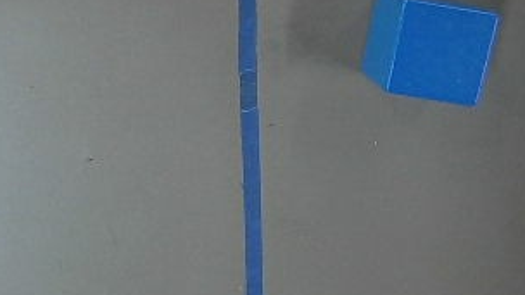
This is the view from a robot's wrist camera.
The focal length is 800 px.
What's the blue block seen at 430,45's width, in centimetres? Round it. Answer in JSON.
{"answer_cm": 6}

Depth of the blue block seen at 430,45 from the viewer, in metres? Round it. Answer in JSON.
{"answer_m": 0.40}

